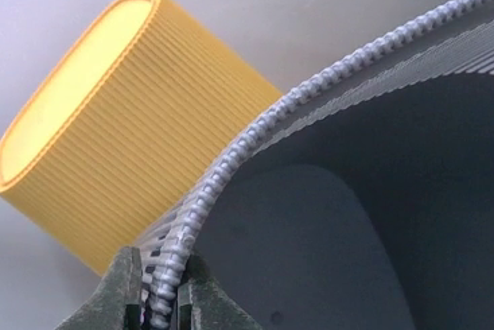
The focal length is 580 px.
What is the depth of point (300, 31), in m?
0.685
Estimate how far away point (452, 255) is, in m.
0.225
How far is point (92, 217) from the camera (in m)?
0.437
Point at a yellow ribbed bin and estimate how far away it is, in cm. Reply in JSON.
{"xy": [150, 94], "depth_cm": 41.1}
